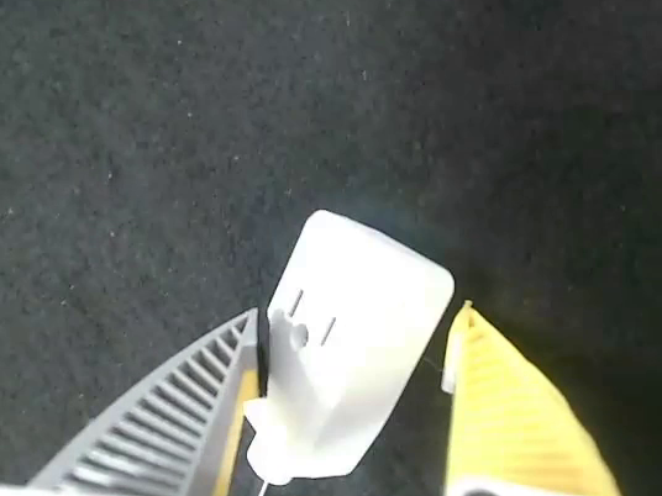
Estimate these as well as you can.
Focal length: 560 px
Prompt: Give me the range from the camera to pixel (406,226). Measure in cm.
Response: about 14.8 cm

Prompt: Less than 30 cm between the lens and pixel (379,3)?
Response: yep

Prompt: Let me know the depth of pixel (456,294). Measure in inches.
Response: about 5.7 in

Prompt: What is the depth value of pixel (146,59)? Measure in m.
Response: about 0.167 m

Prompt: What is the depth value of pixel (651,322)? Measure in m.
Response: about 0.135 m

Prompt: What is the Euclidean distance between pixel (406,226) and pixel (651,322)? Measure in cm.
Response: about 6.1 cm

